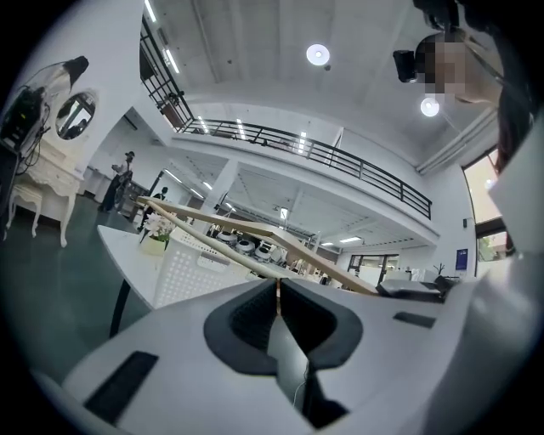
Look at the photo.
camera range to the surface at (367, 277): 14 feet
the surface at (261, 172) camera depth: 9 feet
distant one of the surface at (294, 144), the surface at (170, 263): the surface at (294, 144)
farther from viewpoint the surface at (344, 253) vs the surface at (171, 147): the surface at (344, 253)
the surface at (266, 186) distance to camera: 12 feet
